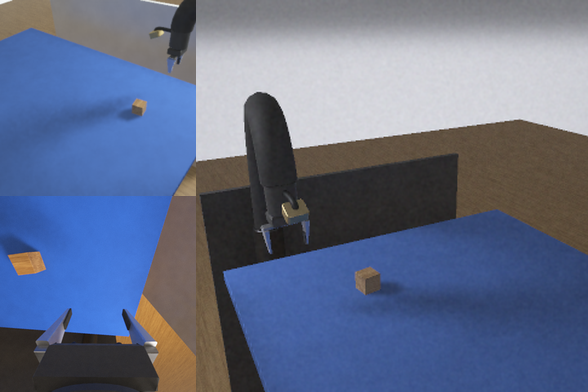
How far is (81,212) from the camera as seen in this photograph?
183 mm

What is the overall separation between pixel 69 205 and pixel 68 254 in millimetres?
91

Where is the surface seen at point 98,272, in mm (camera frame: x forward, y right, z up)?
(238, 0, 56)

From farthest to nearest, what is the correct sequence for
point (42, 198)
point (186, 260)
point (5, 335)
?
point (5, 335), point (186, 260), point (42, 198)

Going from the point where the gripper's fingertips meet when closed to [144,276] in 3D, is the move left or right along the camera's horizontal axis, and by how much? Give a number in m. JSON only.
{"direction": "right", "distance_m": 0.124}

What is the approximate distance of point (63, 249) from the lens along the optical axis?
21.6cm

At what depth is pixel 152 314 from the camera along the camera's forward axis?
1.283 metres

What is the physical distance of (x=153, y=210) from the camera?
0.580 feet

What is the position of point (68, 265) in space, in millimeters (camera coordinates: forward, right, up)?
(233, -77, 74)

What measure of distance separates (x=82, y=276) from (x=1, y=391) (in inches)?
23.31

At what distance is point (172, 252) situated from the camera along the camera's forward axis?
43.3 cm

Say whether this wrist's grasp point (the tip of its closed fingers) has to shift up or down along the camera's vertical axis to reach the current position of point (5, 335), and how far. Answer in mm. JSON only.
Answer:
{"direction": "down", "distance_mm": 249}

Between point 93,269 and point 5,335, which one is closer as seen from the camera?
point 93,269

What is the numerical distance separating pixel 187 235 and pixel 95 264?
1.389 feet

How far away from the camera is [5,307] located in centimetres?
30.8

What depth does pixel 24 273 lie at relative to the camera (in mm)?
204

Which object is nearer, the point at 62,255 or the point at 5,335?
the point at 62,255

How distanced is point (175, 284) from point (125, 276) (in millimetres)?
321

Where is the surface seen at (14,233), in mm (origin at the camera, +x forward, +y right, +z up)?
(206, -192, 138)

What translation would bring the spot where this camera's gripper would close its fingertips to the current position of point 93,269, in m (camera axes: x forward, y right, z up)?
(0.099, -0.011, 0.091)

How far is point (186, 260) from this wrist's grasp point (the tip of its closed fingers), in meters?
0.451

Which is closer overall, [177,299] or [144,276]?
[144,276]

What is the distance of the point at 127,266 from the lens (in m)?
0.228

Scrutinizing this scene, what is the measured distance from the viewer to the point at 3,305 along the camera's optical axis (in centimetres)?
30.5

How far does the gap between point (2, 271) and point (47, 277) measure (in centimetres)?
12.6

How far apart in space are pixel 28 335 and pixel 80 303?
1.921 ft

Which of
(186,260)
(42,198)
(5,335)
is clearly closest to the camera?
(42,198)
